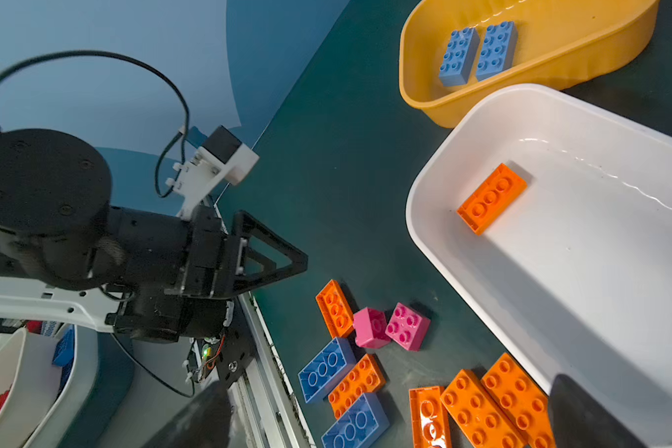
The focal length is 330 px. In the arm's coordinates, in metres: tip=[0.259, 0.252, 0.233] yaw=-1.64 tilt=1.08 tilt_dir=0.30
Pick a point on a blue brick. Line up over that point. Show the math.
Blue brick: pixel (361, 424)
Going straight down, the gripper lands at: (539, 397)
Gap right in the picture ≈ -0.160 m
Gap up in the picture ≈ -0.019 m
Picture right, in the arm's axes = (cos(yaw), sin(yaw)) = (cos(-1.64), sin(-1.64)) = (-0.069, -0.998)
Picture up, in the arm's axes = (-sin(yaw), cos(yaw)) = (0.998, -0.069)
Move = gap right × picture right + gap up × picture up = -0.160 × (-0.069, -0.998) + (-0.019) × (0.998, -0.069) = (-0.008, 0.161) m
New position = tip + move = (0.259, 0.252) + (-0.008, 0.161) = (0.251, 0.413) m
Length of the move = √((-0.008)² + 0.161²) = 0.161 m
Lined up before the move (within 0.02 m)? 0.161 ≥ 0.02, so no
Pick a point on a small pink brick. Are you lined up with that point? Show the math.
Small pink brick: pixel (407, 325)
Going straight down, the gripper lands at: (539, 397)
Gap right in the picture ≈ -0.102 m
Gap up in the picture ≈ 0.059 m
Picture right, in the arm's axes = (cos(yaw), sin(yaw)) = (cos(-1.64), sin(-1.64)) = (-0.069, -0.998)
Picture up, in the arm's axes = (-sin(yaw), cos(yaw)) = (0.998, -0.069)
Move = gap right × picture right + gap up × picture up = -0.102 × (-0.069, -0.998) + 0.059 × (0.998, -0.069) = (0.066, 0.098) m
New position = tip + move = (0.259, 0.252) + (0.066, 0.098) = (0.325, 0.350) m
Length of the move = √(0.066² + 0.098²) = 0.118 m
Lined up (within 0.02 m)? 0.118 ≥ 0.02, so no
